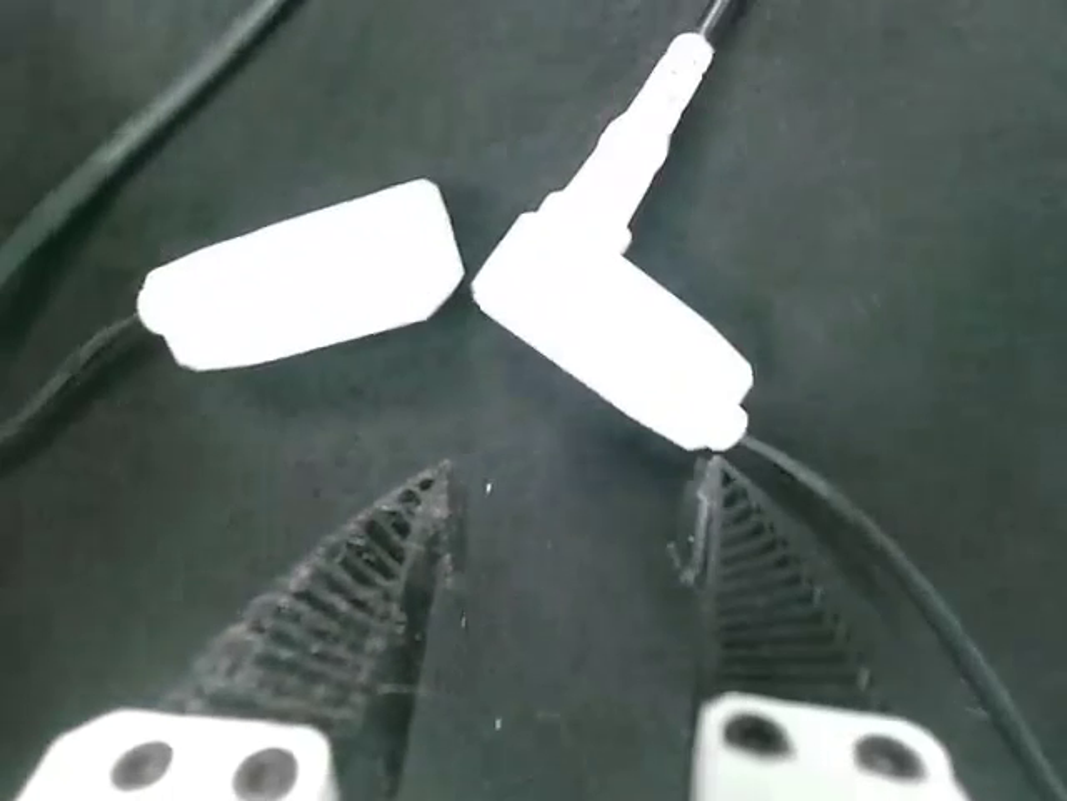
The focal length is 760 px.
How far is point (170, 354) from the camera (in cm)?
15.6
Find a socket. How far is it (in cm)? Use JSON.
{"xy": [300, 294], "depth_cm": 12.5}
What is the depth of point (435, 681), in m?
0.176
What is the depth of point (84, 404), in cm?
15.8
